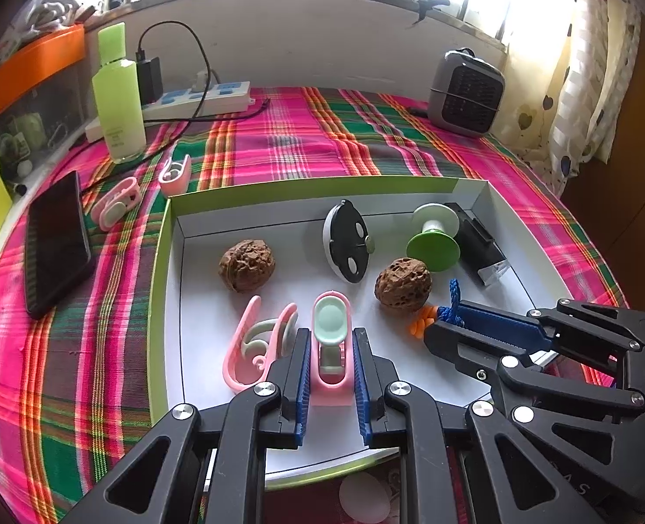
sensor-to-point at (438, 126) distance: 0.35 m.
the point at (178, 136) camera distance: 0.24 m.
depth at the point at (204, 265): 0.15 m.
